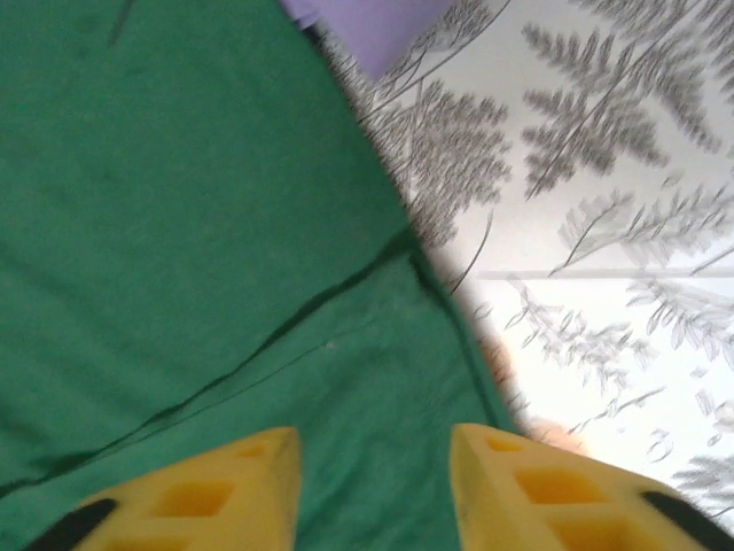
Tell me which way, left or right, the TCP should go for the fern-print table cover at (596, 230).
right

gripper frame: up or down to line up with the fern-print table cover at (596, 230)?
up

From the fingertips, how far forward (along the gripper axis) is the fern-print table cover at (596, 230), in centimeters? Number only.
6.5

